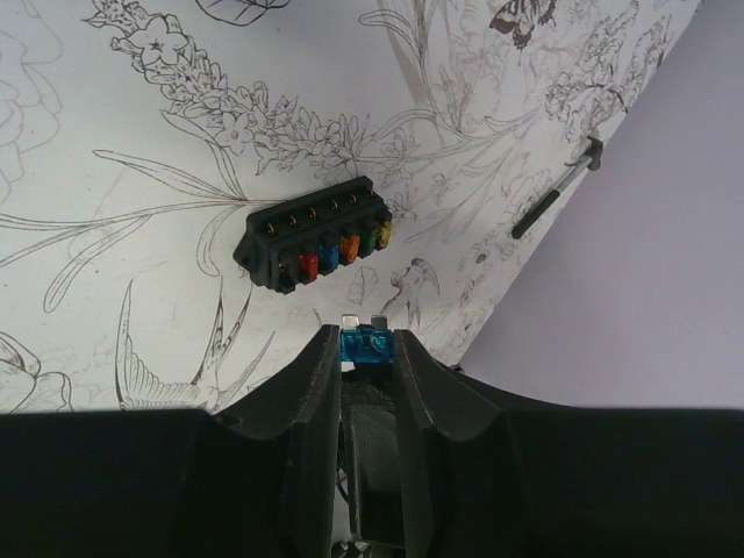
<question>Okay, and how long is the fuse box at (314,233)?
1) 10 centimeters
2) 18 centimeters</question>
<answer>1</answer>
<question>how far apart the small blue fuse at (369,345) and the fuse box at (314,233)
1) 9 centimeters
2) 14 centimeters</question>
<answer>2</answer>
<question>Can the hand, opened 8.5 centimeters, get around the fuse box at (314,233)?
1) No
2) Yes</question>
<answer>2</answer>
